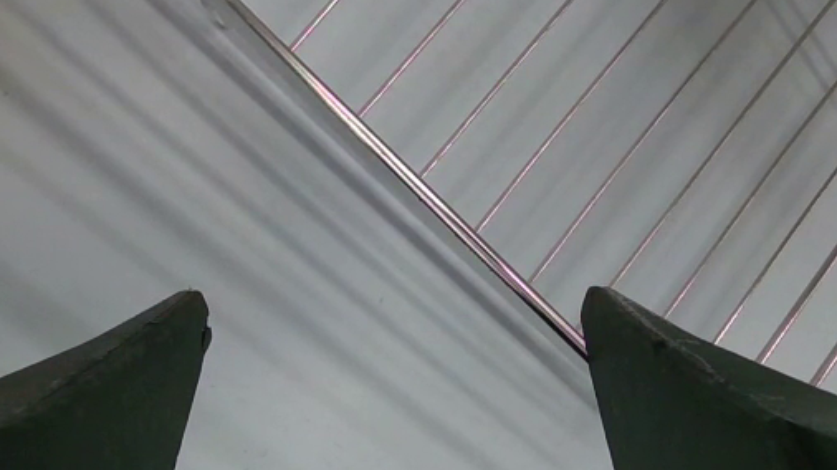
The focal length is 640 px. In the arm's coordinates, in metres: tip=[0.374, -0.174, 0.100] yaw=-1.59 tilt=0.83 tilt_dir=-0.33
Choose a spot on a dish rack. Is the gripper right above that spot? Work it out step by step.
Dish rack: at (622, 47)
Going straight down, the gripper lands at: (318, 258)
Offset right in the picture ≈ 0.127 m
Offset up in the picture ≈ 0.080 m
Picture right, in the arm's axes = (cos(yaw), sin(yaw)) = (cos(-1.59), sin(-1.59)) = (-0.019, -1.000)
Picture up, in the arm's axes = (-sin(yaw), cos(yaw)) = (1.000, -0.019)
Move = offset right × picture right + offset up × picture up = 0.127 × (-0.019, -1.000) + 0.080 × (1.000, -0.019) = (0.078, -0.129) m
Goal = tip + move = (0.374, -0.174) + (0.078, -0.129) = (0.452, -0.303) m
Distance to move = √(0.078² + (-0.129)²) = 0.151 m
Lined up (within 0.02 m)? 0.151 ≥ 0.02, so no
